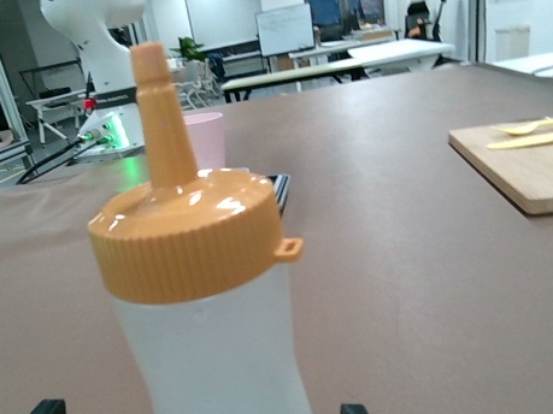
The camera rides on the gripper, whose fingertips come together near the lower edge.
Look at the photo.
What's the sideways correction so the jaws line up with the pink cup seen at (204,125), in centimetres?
2.5 to the left
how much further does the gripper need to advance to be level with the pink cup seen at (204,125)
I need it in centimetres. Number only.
40.7
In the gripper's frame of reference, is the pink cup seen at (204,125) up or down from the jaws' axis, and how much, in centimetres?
15.2 up
